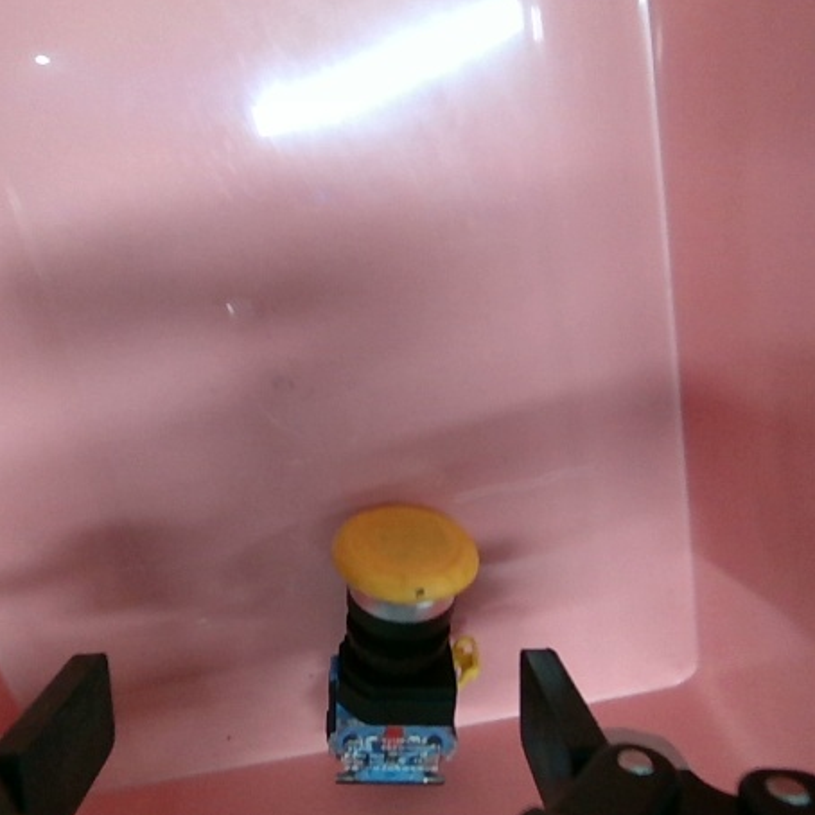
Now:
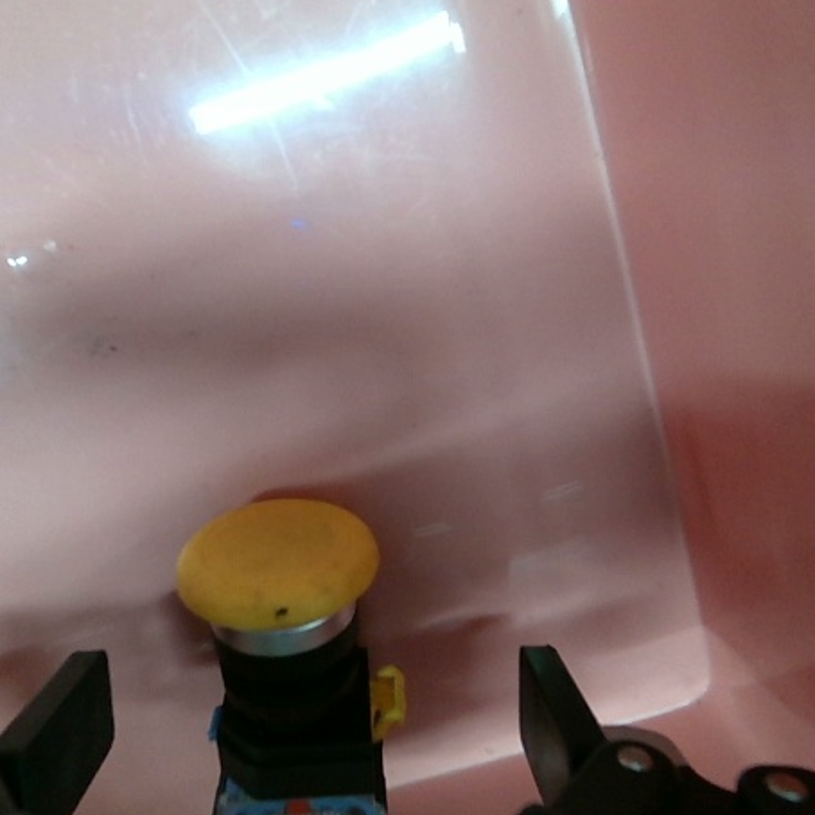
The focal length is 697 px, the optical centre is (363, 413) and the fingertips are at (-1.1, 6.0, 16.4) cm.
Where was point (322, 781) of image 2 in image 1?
[415, 715]
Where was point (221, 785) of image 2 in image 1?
[332, 710]
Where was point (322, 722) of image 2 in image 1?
[423, 673]
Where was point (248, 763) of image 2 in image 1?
[363, 697]
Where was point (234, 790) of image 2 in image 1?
[346, 715]
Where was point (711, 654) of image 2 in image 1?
[701, 647]
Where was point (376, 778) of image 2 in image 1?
[450, 717]
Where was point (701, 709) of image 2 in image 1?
[688, 692]
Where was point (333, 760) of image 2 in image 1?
[427, 699]
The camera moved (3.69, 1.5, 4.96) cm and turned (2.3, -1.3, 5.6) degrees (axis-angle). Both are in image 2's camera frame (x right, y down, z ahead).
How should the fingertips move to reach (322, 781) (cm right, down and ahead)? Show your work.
In image 1: (415, 715)
Lens distortion: small
Without the rotation = (415, 715) rotated by (-2.3, 1.3, -5.6) degrees = (463, 742)
Shift in x = 463 − 322 = 141 px
Pixels from centre = 463 − 363 = 100 px
Depth = (focal length × move right − pixels from centre × move ahead) ÷ shift = (697 × 3.69 − 100 × 4.96) ÷ 141 = (2571.93 − 496) ÷ 141 = 2075.93 ÷ 141 = 14.7 cm
Right of the camera = (x − centre x) × depth ÷ focal length = (322 − 363) × 14.7 ÷ 697 = -0.9 cm
Down from the camera = (y − centre y) × depth ÷ focal length = (781 − 413) × 14.7 ÷ 697 = 7.8 cm
From the fingertips = (right, down, depth) − fingertips = (-0.9, 7.8, 14.7) − (-1.1, 6.0, 16.4) = (0.2, 1.8, -1.7) cm
Between the fingers? maybe
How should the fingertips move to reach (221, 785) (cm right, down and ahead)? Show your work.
In image 1: (332, 710)
Lens distortion: small
Without the rotation = (332, 710) rotated by (-2.3, 1.3, -5.6) degrees = (378, 744)
Shift in x = 378 − 221 = 157 px
Pixels from centre = 378 − 363 = 15 px
Depth = (focal length × move right − pixels from centre × move ahead) ÷ shift = (697 × 3.69 − 15 × 4.96) ÷ 157 = (2571.93 − 74.4) ÷ 157 = 2497.53 ÷ 157 = 15.9 cm
Right of the camera = (x − centre x) × depth ÷ focal length = (221 − 363) × 15.9 ÷ 697 = -3.2 cm
Down from the camera = (y − centre y) × depth ÷ focal length = (785 − 413) × 15.9 ÷ 697 = 8.5 cm
From the fingertips = (right, down, depth) − fingertips = (-3.2, 8.5, 15.9) − (-1.1, 6.0, 16.4) = (-2.1, 2.5, -0.5) cm
Between the fingers? no
